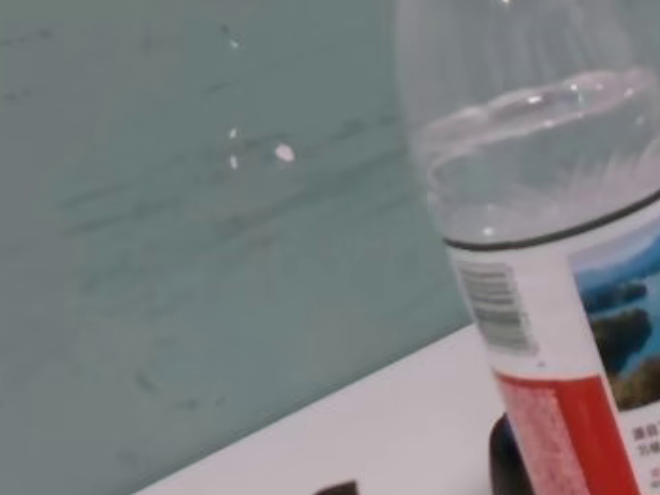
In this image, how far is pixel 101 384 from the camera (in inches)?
20.99

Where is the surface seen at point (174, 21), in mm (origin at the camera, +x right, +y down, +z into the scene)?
(-73, -106, 532)

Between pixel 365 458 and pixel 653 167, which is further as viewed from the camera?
pixel 365 458

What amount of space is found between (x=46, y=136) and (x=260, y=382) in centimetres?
15.9

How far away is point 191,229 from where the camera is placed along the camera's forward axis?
545mm

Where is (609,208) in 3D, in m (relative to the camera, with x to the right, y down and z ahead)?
(0.064, -0.009, 0.261)

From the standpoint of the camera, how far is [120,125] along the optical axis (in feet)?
1.73

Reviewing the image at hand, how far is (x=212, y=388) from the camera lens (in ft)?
1.82

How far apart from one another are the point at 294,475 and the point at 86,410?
10.5 centimetres

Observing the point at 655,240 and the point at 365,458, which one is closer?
the point at 655,240

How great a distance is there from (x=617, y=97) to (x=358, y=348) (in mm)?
339

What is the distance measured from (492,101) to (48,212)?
11.80 inches

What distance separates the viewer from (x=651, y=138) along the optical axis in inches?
10.45

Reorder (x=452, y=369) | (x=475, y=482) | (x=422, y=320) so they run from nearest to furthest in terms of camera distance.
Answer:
(x=475, y=482), (x=452, y=369), (x=422, y=320)

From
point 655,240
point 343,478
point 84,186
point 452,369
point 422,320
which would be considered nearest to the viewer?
point 655,240

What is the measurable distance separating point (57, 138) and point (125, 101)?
0.118 feet

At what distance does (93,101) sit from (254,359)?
0.15 metres

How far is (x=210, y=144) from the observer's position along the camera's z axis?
54.5cm

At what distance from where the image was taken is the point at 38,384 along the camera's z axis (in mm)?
522

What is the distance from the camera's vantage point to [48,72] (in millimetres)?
511

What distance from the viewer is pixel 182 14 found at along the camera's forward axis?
0.53 meters

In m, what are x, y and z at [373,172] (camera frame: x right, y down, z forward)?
(0.022, -0.038, 0.581)

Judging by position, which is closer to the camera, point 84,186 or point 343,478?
point 343,478
